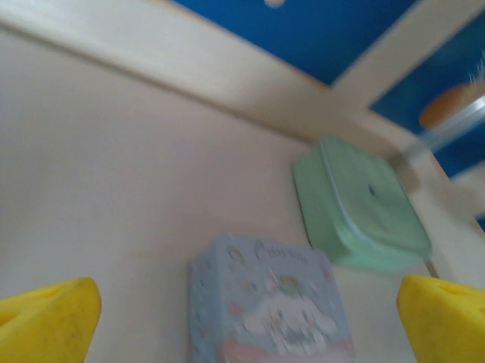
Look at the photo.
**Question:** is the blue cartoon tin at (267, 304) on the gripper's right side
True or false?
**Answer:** True

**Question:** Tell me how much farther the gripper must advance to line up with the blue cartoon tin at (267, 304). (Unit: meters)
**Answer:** To be level with the blue cartoon tin at (267, 304), the gripper must still advance 0.146 m.

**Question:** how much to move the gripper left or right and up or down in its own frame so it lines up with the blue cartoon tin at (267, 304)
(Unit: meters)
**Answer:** The in-plane displacement from the gripper axis to the blue cartoon tin at (267, 304) amounts to 0.021 m right and 0.177 m down.

